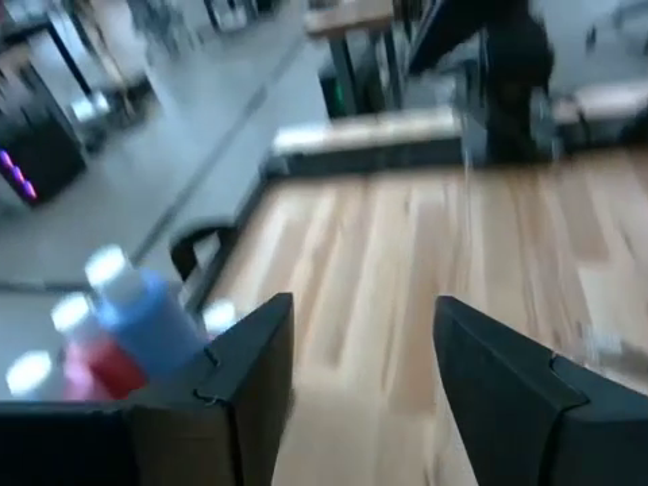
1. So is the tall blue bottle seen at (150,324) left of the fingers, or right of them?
left
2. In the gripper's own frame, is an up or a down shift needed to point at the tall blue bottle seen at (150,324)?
down
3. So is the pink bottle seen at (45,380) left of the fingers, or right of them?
left
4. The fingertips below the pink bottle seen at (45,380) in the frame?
no
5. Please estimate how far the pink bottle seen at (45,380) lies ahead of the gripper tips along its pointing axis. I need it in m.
0.13 metres
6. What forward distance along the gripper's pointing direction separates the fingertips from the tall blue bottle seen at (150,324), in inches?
6 inches
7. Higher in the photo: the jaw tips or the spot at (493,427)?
the jaw tips
